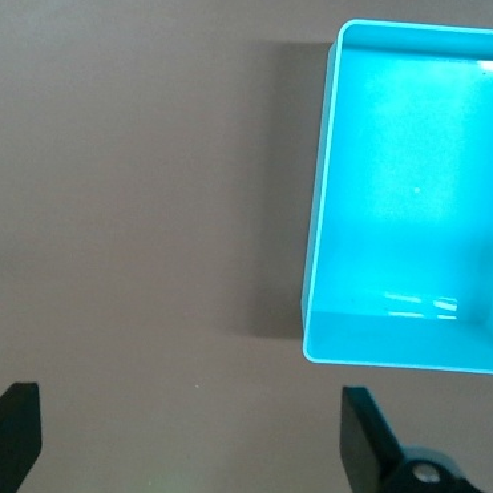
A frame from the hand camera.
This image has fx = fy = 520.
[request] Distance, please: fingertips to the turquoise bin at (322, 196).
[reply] 328 mm
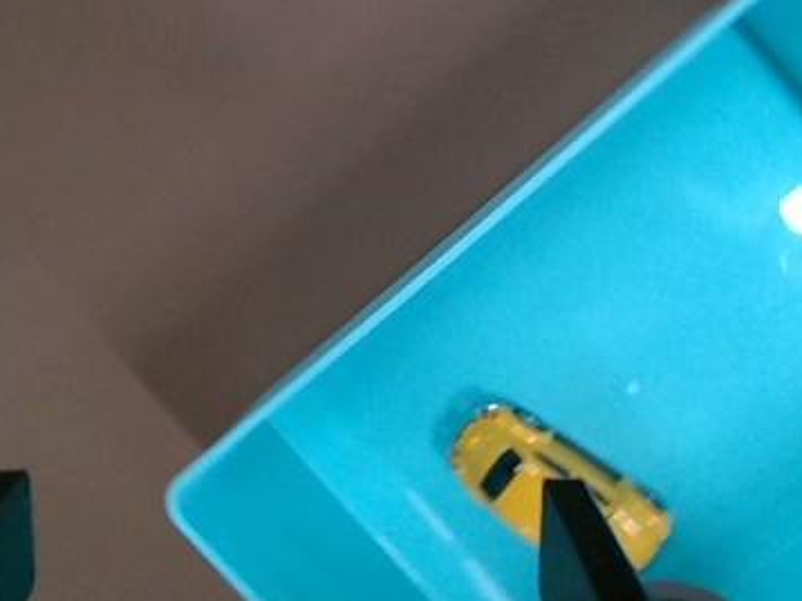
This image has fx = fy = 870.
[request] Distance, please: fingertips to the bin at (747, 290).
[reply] 302 mm
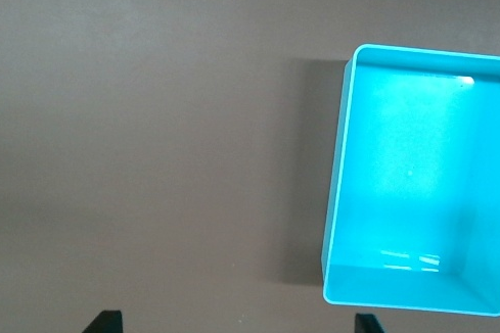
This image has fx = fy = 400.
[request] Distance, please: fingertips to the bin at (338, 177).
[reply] 333 mm
